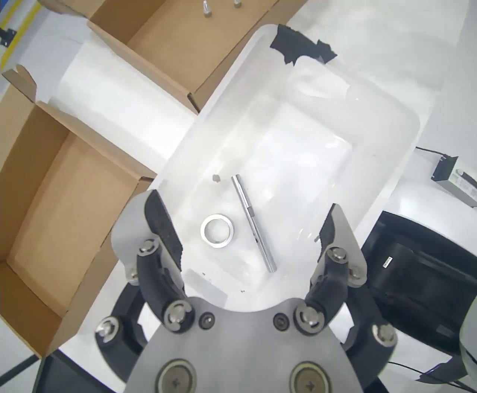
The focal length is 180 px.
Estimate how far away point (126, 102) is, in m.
0.292
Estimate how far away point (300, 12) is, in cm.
27.3
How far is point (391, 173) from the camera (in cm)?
26.0
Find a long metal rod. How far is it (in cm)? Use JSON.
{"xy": [265, 253], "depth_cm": 27.1}
